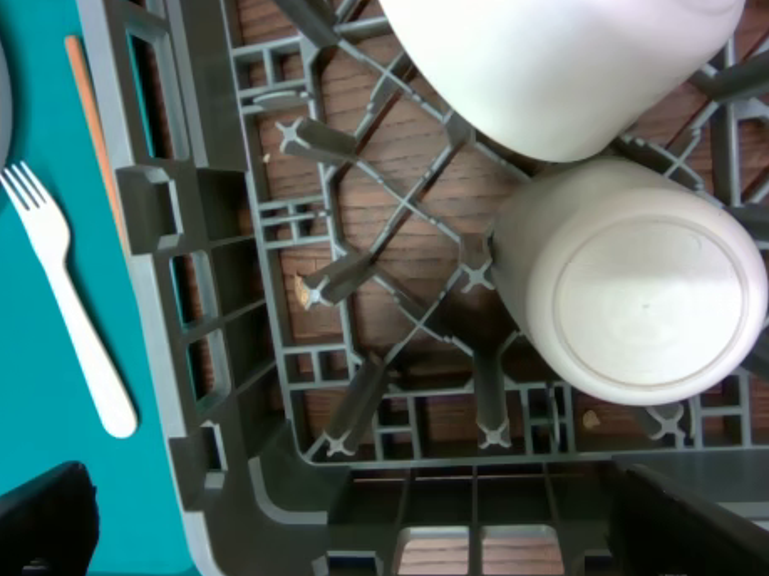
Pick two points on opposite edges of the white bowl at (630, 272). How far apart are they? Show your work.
Physical span ~ 5.6 cm
Edge pixels: (568, 381), (679, 186)
Span in pixels = sqrt((679 - 568)**2 + (381 - 186)**2) = 224 px
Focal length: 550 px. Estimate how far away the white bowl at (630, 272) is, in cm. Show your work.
Depth = focal length * physical span / span in pixels = 550 * 5.6 / 224 = 13.8 cm
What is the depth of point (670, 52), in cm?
13.2
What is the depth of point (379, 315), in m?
0.27
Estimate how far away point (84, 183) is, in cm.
29.1
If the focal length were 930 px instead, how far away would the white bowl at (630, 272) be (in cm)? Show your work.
Depth = focal length * physical span / span in pixels = 930 * 5.6 / 224 = 23.2 cm
